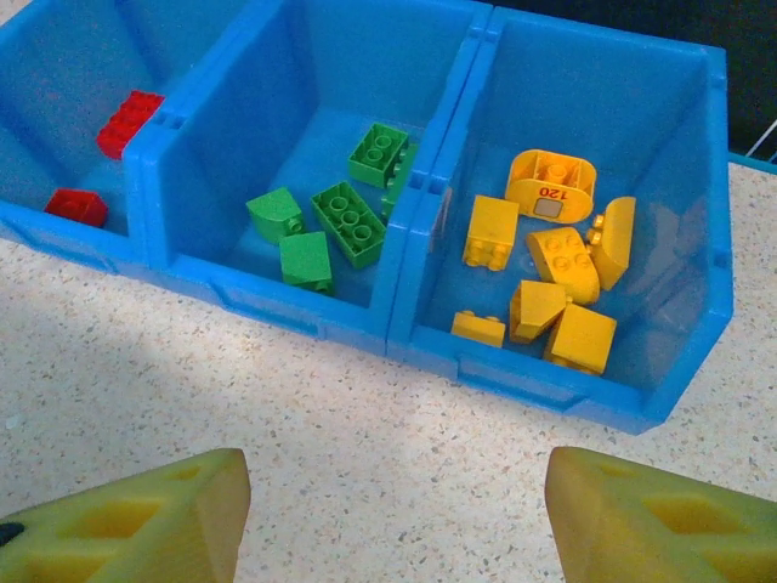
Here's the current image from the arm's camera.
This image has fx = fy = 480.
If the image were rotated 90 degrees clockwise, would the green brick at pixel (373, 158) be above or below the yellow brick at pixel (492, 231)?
above
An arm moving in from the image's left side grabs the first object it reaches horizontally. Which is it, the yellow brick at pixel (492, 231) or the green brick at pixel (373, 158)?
the green brick
